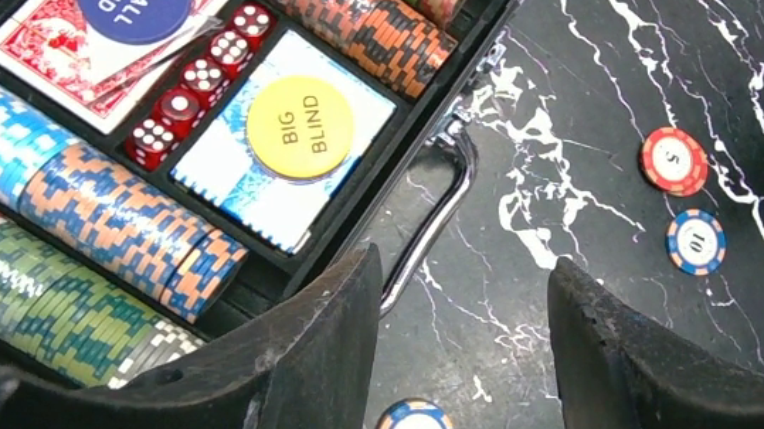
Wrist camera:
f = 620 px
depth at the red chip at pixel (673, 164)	373 millimetres.
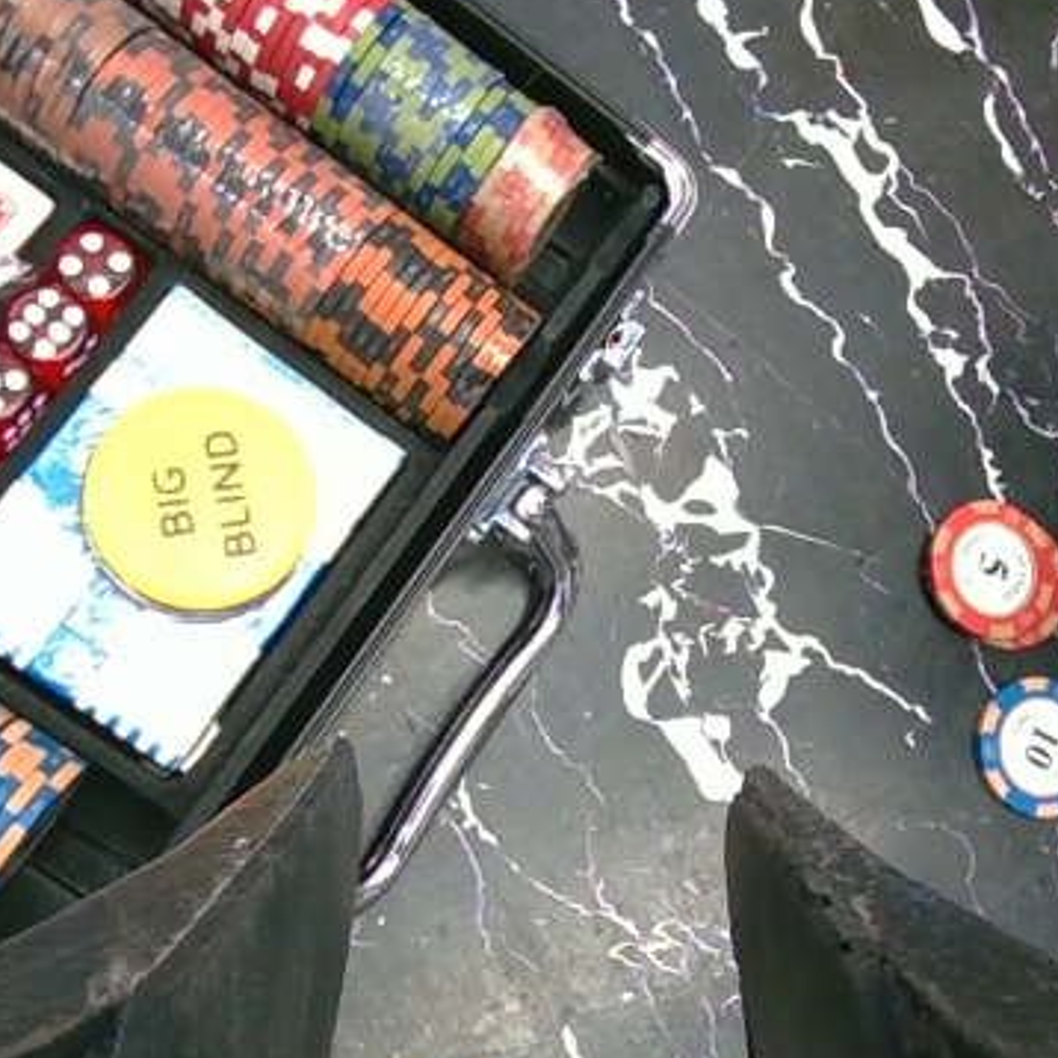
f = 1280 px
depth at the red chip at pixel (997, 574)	365 millimetres.
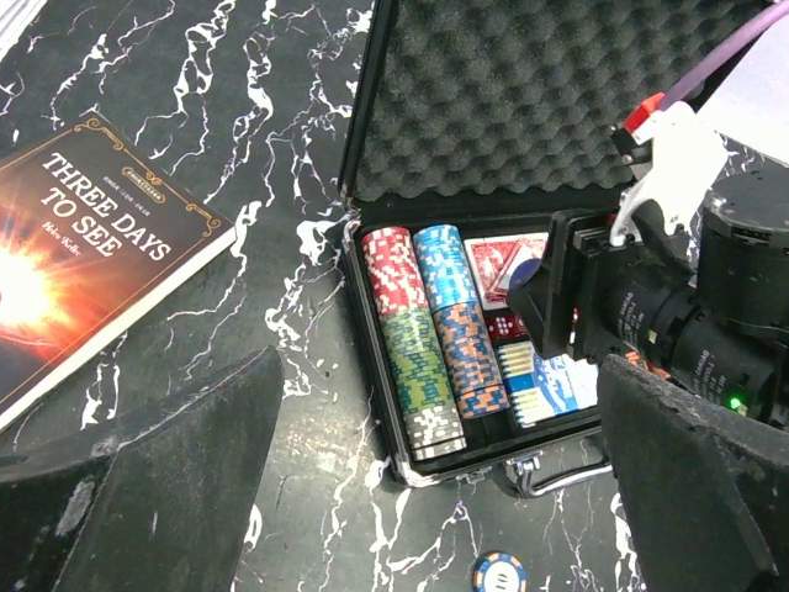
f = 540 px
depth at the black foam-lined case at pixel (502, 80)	368 millimetres.
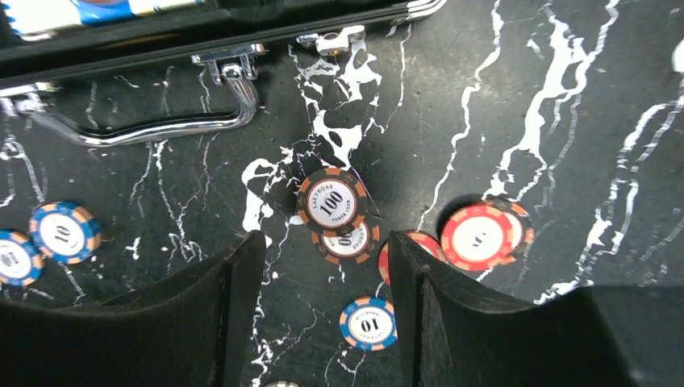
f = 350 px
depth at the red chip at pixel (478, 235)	193 millimetres.
